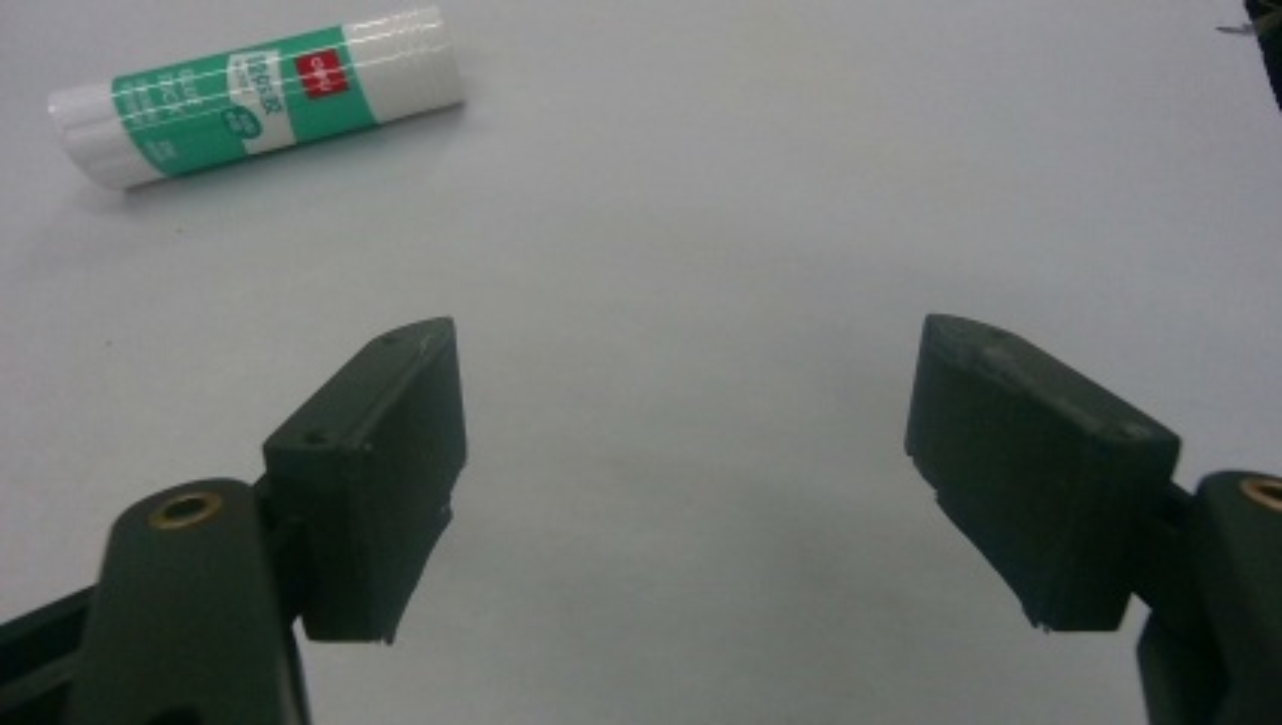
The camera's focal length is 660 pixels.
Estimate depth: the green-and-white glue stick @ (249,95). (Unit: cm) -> 16.2
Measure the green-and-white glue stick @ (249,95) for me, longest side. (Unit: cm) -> 9.6
